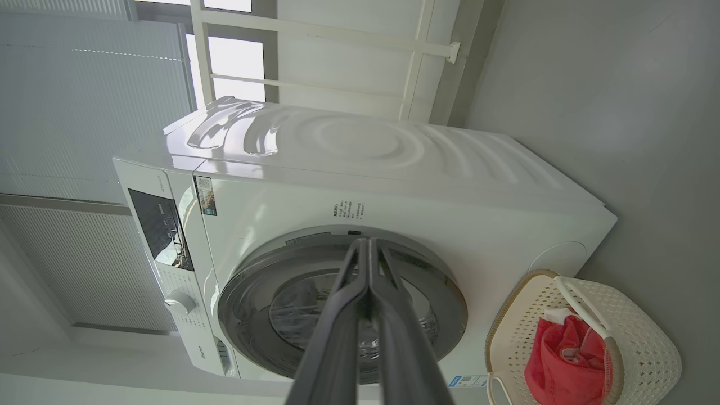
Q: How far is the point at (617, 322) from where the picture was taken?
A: Close to 35.9 cm.
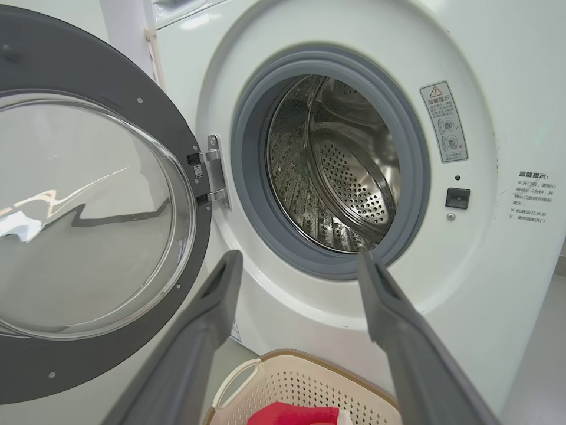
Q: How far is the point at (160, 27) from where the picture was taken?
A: Close to 54.3 cm.
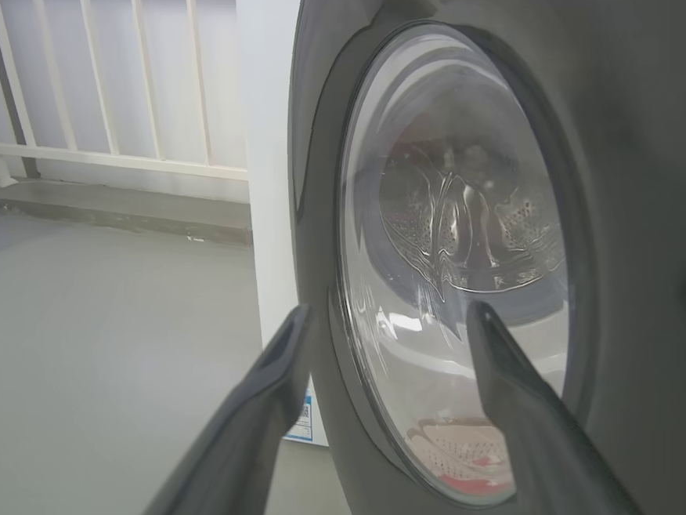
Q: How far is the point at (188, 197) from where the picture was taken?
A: Close to 160.0 cm.
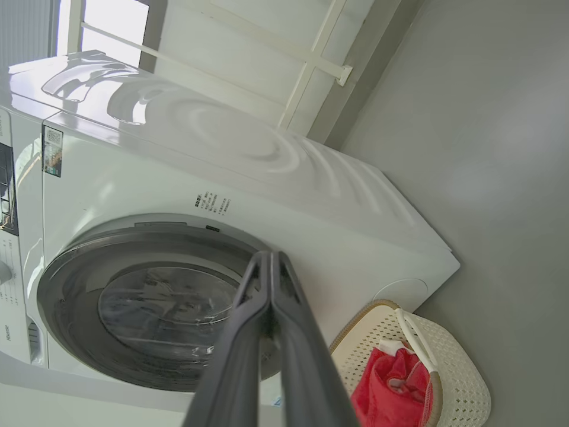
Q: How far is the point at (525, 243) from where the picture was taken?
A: Close to 49.8 cm.
